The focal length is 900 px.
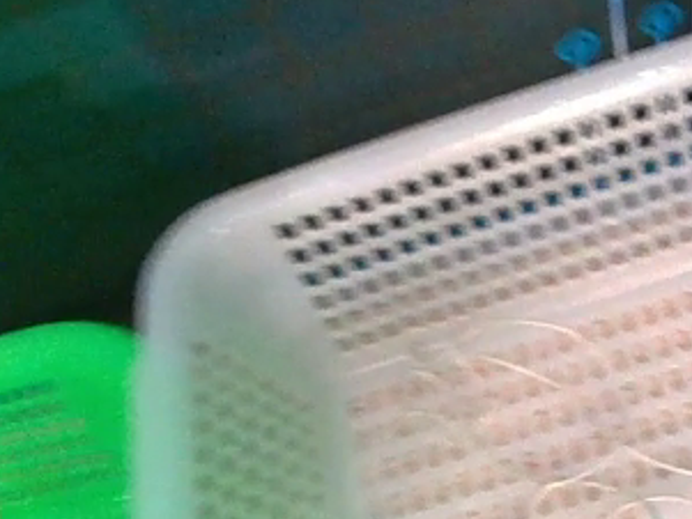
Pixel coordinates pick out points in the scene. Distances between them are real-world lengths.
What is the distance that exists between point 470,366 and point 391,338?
0.121 feet

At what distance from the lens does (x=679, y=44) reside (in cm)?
32.7

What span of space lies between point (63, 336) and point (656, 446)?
232mm

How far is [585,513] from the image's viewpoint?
34.9cm

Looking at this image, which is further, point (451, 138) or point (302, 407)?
point (302, 407)

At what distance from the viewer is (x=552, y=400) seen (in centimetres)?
37.5

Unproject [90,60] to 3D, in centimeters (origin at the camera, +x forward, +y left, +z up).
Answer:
(33.9, 9.5, 7.5)

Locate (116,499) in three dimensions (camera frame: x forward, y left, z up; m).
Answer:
(0.412, 0.099, -0.103)

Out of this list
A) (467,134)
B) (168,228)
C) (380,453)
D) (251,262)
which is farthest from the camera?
(168,228)

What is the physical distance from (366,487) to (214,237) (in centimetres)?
12.1

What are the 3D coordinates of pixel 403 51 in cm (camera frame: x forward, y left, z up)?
(36.0, -2.3, 8.5)

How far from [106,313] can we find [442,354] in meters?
0.17

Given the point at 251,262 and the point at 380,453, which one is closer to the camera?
the point at 251,262

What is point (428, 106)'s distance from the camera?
1.263 feet

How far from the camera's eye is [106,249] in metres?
0.42

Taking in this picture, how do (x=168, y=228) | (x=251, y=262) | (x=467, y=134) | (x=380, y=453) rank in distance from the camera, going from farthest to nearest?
(x=168, y=228) > (x=380, y=453) > (x=251, y=262) > (x=467, y=134)

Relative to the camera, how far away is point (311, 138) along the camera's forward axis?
0.39 m

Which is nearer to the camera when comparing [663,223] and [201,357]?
[201,357]

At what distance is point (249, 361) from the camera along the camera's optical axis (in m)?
0.36

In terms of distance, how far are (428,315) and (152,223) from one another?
0.13m

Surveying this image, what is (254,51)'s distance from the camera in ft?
1.14

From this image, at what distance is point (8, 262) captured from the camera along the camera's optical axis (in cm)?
42.0

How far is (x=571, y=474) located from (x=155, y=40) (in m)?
0.23
